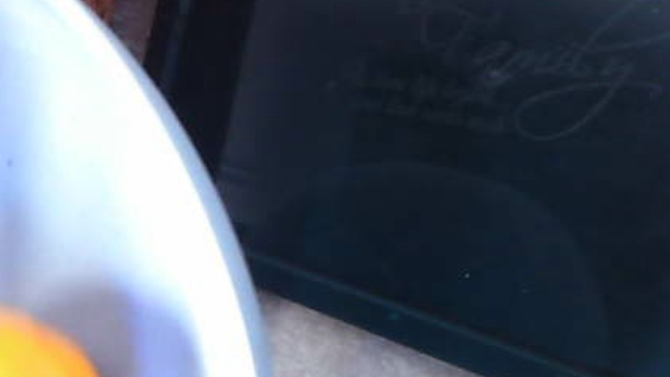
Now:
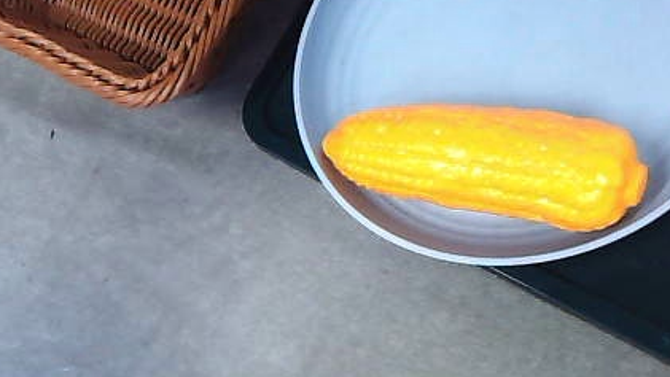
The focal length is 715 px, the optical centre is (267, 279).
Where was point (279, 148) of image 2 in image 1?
hidden
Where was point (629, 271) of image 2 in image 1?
out of view
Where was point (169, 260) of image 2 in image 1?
out of view
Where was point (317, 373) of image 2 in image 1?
out of view
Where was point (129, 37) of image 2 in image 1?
out of view
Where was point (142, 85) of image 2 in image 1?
out of view
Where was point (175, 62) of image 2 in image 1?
out of view
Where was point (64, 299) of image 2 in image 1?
out of view
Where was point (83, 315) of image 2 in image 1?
out of view
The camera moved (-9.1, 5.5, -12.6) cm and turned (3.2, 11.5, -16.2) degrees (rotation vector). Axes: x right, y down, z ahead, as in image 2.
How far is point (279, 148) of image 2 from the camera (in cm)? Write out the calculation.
Same point in image 1: hidden, so can't triangulate
Estimated depth: about 38.0 cm
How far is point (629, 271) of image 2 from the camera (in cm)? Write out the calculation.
Same point in image 1: out of view, so can't triangulate
Estimated depth: about 30.5 cm
